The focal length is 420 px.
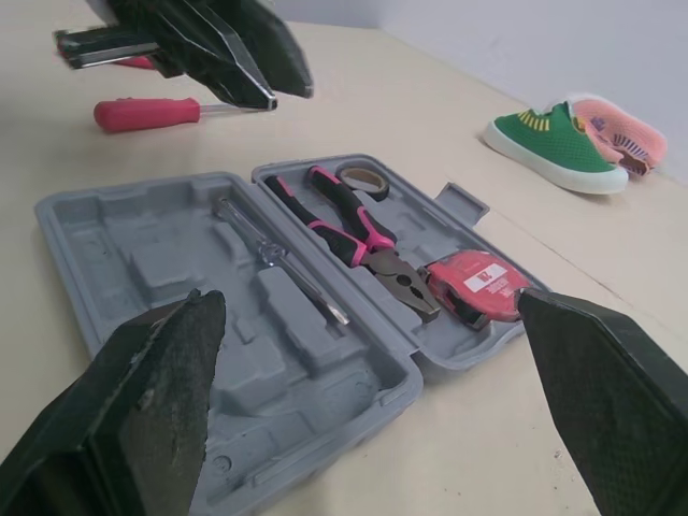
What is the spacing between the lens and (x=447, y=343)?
228mm

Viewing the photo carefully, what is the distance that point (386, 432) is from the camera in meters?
0.187

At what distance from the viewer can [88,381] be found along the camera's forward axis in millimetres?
60

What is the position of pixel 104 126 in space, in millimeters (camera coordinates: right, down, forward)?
(-185, -104, 324)

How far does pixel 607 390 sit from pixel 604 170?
481mm

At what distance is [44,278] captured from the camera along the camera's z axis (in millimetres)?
200

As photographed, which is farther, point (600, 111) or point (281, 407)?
point (600, 111)

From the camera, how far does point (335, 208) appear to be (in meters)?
0.296

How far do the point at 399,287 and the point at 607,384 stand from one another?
170mm

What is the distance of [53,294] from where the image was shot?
7.64 inches

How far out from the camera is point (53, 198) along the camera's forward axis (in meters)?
0.225

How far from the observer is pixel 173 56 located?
17.7 cm

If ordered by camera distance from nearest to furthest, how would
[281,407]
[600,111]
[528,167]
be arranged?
[281,407] → [528,167] → [600,111]

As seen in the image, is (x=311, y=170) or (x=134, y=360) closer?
(x=134, y=360)

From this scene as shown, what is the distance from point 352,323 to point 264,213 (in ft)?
0.314

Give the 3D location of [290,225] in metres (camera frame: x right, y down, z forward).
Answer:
(-0.033, -0.022, 0.259)

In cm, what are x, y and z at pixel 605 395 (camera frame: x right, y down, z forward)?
(4.2, 2.2, 6.8)

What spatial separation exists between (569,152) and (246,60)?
0.429 metres

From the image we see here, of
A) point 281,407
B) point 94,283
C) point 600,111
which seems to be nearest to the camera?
point 281,407

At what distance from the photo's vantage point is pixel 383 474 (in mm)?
172

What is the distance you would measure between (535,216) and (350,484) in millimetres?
307

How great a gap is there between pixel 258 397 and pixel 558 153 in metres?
0.449

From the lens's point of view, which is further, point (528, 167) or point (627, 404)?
point (528, 167)
